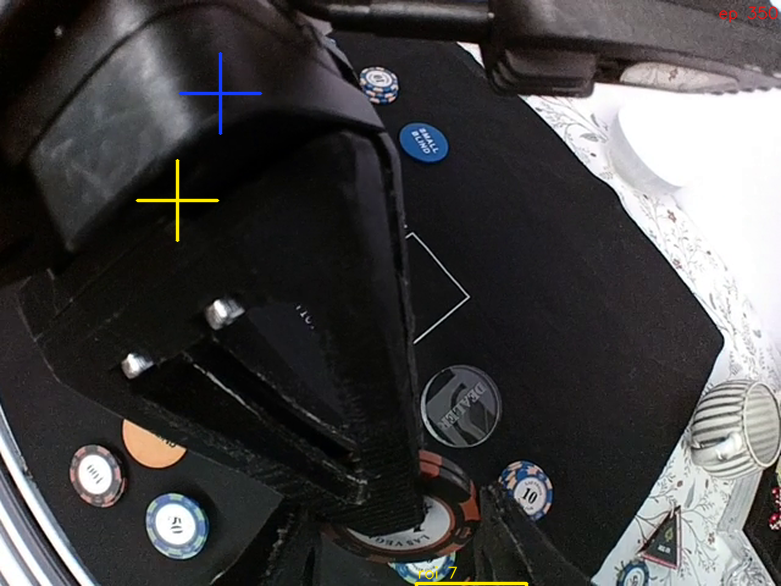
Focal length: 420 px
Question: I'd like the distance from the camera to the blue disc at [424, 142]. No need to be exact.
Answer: About 0.38m from the camera.

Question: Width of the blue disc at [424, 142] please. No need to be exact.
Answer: 0.05m

